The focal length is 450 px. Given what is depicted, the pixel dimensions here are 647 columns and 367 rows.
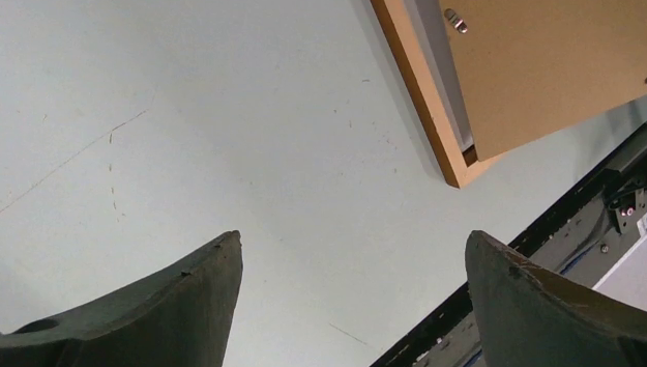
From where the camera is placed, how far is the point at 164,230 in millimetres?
332

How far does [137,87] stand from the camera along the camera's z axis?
304mm

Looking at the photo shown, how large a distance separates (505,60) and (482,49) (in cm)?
2.4

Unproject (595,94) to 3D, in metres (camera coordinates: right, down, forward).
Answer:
(0.247, -0.080, 0.384)

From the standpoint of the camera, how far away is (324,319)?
40.5 centimetres

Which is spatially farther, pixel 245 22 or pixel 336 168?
pixel 336 168

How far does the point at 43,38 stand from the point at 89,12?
0.100ft

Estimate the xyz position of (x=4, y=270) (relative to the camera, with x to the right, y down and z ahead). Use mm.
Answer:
(-204, 56, 300)

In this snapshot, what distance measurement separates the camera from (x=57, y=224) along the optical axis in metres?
0.305

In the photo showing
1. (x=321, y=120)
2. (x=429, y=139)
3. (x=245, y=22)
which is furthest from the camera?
(x=429, y=139)

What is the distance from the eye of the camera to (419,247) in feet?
1.412

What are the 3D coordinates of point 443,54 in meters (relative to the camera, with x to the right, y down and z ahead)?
(0.105, -0.112, 0.381)

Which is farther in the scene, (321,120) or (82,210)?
(321,120)

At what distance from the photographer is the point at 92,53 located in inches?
11.43

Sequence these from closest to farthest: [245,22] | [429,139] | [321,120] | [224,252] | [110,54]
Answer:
[224,252] → [110,54] → [245,22] → [321,120] → [429,139]

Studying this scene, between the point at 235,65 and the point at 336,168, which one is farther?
the point at 336,168

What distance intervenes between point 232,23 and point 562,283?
0.286 meters

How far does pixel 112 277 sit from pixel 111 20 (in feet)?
0.570

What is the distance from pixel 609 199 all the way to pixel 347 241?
35.9 cm

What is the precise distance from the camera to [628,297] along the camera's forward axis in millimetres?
597

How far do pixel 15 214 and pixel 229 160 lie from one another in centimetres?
13.7

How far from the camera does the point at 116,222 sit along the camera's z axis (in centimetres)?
31.8

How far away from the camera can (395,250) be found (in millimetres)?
419
